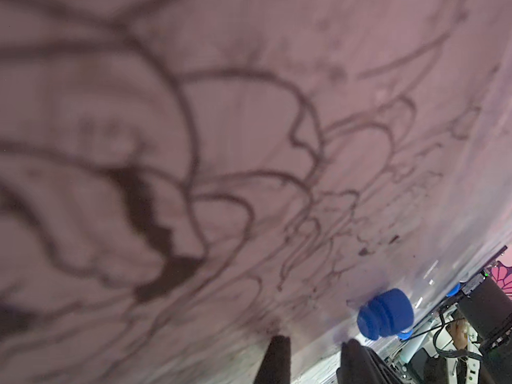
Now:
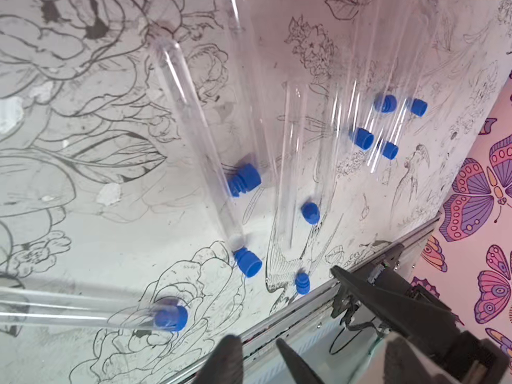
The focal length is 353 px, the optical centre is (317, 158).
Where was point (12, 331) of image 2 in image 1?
out of view
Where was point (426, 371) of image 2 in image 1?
on the gripper
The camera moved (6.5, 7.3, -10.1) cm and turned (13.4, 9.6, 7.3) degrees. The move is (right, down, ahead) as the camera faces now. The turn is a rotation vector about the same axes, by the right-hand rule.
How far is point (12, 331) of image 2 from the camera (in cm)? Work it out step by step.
Match in image 1: out of view, so can't triangulate
Depth ≈ 17.0 cm
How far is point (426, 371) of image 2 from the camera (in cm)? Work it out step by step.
Match in image 1: it moves with the camera, so can't triangulate
Depth ≈ 8.1 cm
